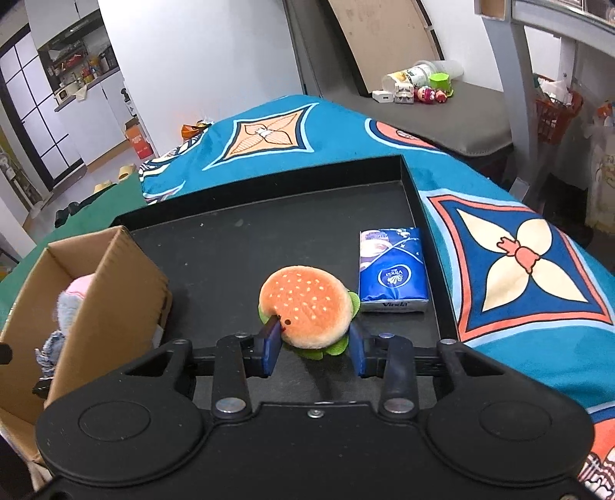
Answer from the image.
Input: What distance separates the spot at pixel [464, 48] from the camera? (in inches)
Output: Approx. 23.6 in
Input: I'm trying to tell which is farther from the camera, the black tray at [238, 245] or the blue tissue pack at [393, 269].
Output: The black tray
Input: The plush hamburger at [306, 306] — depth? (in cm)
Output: Approx. 13.6 cm
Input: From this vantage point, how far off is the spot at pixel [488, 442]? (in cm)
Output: Approx. 3.9 cm
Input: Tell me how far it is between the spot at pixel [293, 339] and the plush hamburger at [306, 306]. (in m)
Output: Approx. 0.017 m
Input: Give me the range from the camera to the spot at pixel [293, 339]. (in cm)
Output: Approx. 13.0 cm
